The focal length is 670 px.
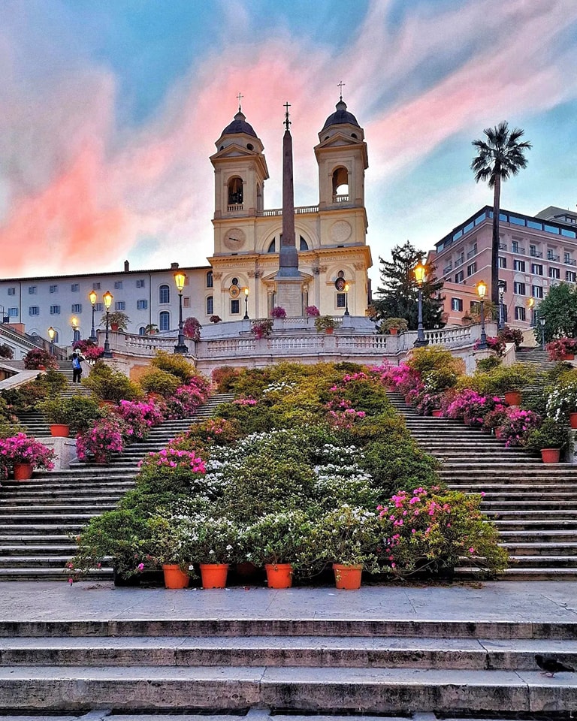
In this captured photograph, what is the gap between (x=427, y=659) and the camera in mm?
5430

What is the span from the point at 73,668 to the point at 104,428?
28.4 ft

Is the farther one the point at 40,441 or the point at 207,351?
the point at 207,351

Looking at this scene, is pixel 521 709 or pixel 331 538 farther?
pixel 331 538

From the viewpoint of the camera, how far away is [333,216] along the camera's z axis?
71.9m

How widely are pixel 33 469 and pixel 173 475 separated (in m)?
4.34

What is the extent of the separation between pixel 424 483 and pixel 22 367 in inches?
978

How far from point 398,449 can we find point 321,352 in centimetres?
1865

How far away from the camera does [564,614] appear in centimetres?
624

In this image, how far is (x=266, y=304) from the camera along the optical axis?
7075cm

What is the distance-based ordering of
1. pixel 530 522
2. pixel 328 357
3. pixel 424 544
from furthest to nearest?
pixel 328 357
pixel 530 522
pixel 424 544

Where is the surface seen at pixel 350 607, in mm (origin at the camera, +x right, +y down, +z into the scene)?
(610, 2437, 6566)

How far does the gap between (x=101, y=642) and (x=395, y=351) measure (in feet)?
84.4

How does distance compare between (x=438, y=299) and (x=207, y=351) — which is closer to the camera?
(x=207, y=351)

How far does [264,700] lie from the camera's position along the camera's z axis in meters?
5.15

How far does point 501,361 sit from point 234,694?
21321 millimetres

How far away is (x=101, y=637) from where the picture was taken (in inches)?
238

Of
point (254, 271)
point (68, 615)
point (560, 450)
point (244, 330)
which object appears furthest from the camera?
point (254, 271)

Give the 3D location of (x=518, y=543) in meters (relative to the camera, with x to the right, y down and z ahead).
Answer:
(3.30, 2.62, 9.56)

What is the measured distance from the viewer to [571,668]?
534 cm

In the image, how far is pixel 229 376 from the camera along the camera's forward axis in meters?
24.3

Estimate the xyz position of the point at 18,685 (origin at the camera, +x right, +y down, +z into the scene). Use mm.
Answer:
(-2153, 2590, 5316)

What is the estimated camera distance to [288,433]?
41.3 ft
